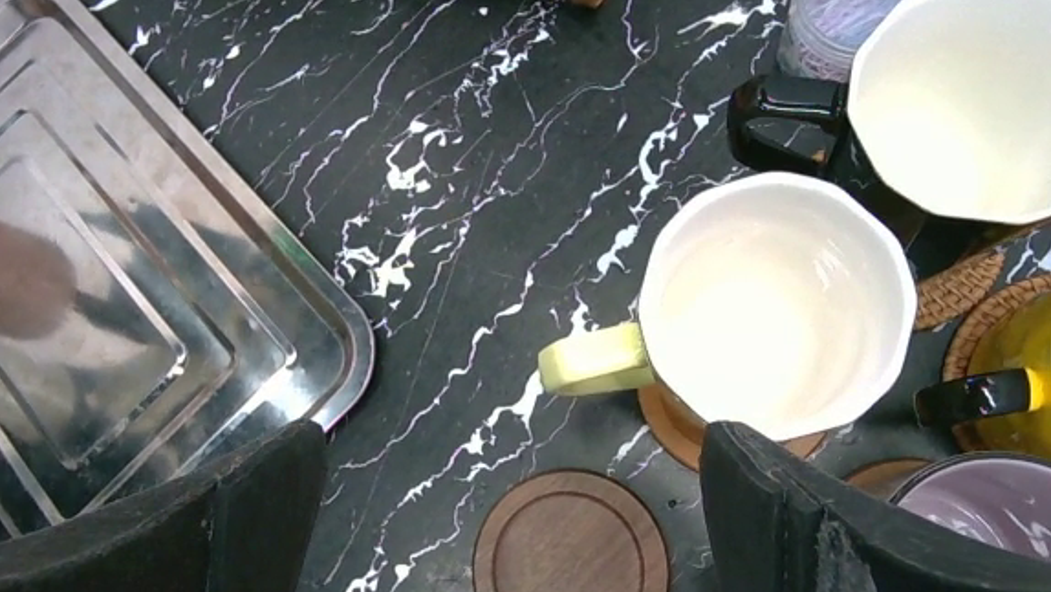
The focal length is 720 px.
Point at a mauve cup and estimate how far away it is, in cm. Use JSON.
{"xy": [1026, 519], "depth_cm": 26.2}
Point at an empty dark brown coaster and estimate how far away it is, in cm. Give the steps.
Location: (568, 570)
Edges: (473, 571), (669, 571)
Size in pixels = 669 - 473 = 196 px
Actual size: about 8.8 cm
Distance from the camera = focal length * actual size / size in pixels = 720 * 8.8 / 196 = 32.3 cm
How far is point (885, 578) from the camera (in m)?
0.073
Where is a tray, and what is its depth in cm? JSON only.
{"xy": [130, 272], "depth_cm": 39.2}
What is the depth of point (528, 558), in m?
0.328
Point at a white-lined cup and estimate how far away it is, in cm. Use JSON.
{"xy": [980, 98], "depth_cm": 22.8}
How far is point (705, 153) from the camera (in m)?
0.356
